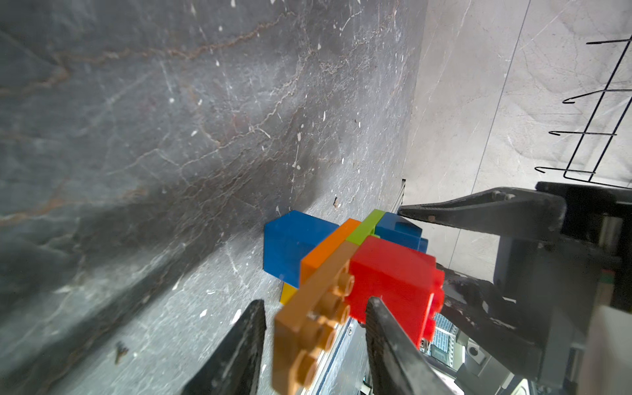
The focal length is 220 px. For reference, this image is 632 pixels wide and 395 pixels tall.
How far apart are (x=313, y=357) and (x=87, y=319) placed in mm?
73

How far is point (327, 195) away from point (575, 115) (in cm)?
59.6

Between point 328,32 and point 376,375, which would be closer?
point 376,375

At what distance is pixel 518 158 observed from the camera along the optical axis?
526 millimetres

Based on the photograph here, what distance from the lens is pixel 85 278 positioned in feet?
0.221

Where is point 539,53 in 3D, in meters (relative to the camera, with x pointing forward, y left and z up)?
(0.442, -0.453, 0.254)

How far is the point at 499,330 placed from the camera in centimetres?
12.0

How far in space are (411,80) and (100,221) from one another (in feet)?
1.695

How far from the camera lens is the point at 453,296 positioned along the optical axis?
0.444 feet

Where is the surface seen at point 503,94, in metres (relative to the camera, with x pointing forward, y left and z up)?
(0.493, -0.422, 0.198)

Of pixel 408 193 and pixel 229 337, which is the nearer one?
pixel 229 337

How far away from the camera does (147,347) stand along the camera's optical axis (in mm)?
88

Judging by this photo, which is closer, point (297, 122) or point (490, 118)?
point (297, 122)

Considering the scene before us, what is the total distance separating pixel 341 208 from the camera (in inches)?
9.70

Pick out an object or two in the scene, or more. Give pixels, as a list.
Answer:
- brown plate [308, 328]

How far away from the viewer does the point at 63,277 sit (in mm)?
63

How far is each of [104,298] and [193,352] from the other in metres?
0.056

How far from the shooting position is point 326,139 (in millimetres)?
183
